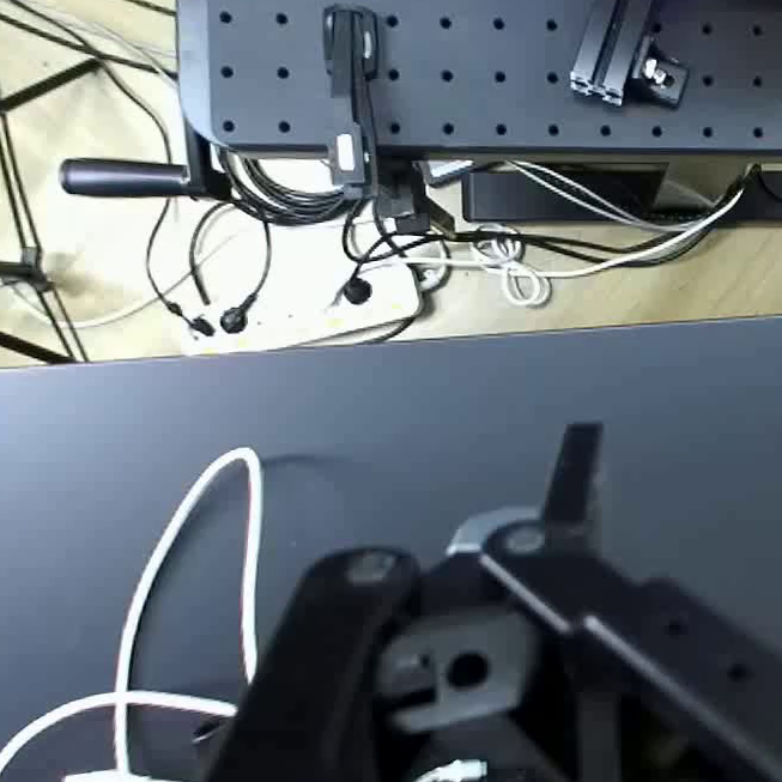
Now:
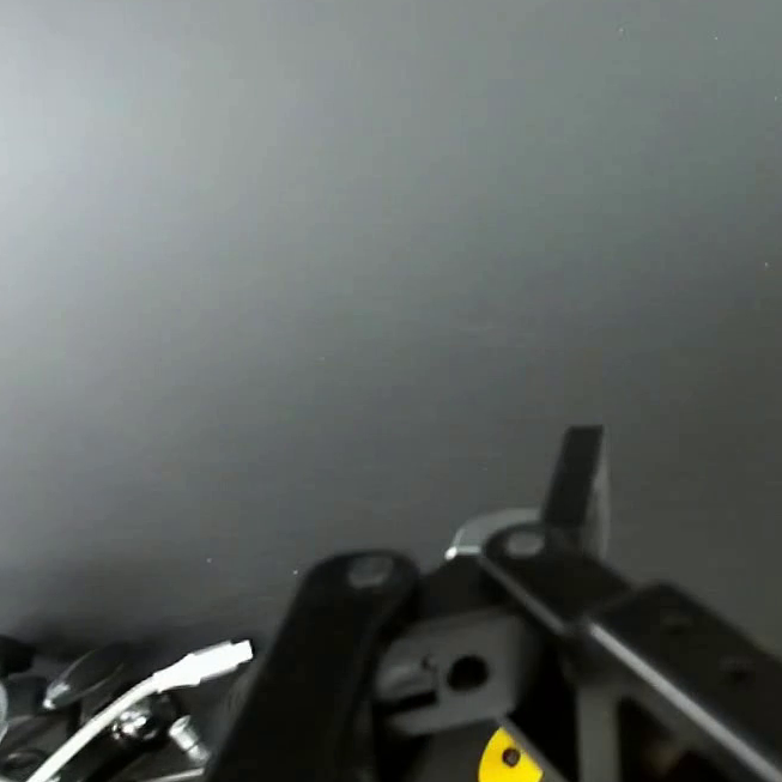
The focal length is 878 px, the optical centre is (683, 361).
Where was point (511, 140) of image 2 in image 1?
[753, 483]
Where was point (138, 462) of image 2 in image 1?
hidden
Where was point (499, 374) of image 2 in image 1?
hidden
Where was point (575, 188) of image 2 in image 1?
[779, 516]
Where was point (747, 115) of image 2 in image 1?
out of view
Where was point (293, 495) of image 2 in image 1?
hidden
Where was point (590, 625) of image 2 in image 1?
on the gripper
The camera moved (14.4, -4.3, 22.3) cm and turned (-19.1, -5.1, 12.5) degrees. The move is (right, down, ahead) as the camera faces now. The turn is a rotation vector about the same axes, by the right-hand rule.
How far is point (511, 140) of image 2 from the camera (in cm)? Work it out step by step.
In image 1: (753, 483)
Lens distortion: small
Corrected for the turn = (753, 483) rotated by (19.1, 5.1, -12.5) degrees = (827, 162)
Disparity in x = 827 - 511 = 316 px
Pixels from centre = 827 - 683 = 144 px
Depth = (focal length × move right - pixels from centre × move ahead) / disparity = (878 × 14.4 - 144 × 22.3) / 316 = (12643.2 - 3211.2) / 316 = 9432 / 316 = 29.8 cm
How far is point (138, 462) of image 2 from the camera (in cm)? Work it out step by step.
In image 1: hidden, so can't triangulate
Depth ≈ 33.5 cm
